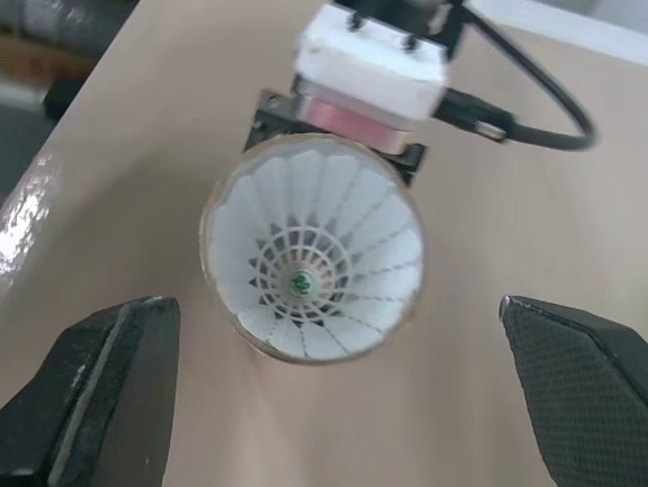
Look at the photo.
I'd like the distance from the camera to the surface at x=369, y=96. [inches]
Around 6.8 inches

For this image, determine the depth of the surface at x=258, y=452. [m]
Around 0.238 metres

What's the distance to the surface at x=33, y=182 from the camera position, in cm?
Around 29.4 centimetres

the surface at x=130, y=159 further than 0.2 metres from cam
Yes

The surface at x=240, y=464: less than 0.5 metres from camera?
Yes

